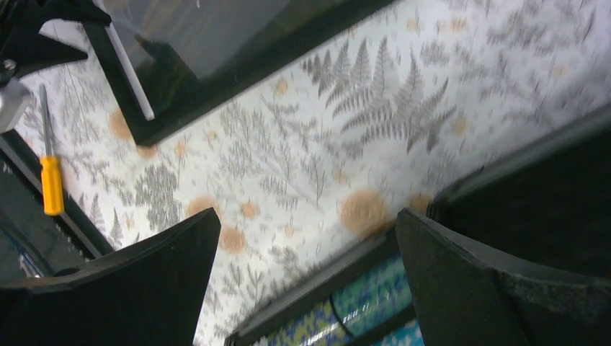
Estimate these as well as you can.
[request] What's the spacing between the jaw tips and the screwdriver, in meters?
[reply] 0.37 m
